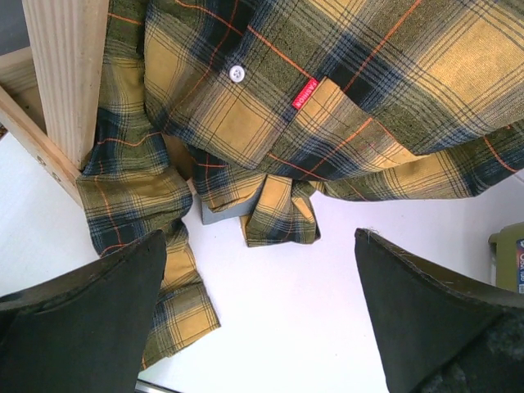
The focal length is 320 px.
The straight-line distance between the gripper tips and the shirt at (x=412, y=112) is fourteen centimetres.
